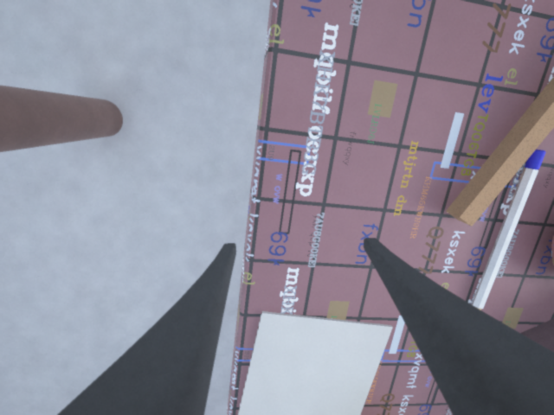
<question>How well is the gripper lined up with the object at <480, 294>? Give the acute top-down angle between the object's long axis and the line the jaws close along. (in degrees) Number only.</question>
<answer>78</answer>
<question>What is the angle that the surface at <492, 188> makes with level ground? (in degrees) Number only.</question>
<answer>0</answer>
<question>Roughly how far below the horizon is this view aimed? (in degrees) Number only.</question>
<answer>72</answer>
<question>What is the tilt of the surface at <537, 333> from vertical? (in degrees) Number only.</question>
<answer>0</answer>
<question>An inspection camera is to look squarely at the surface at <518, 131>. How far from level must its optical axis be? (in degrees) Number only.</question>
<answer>0</answer>
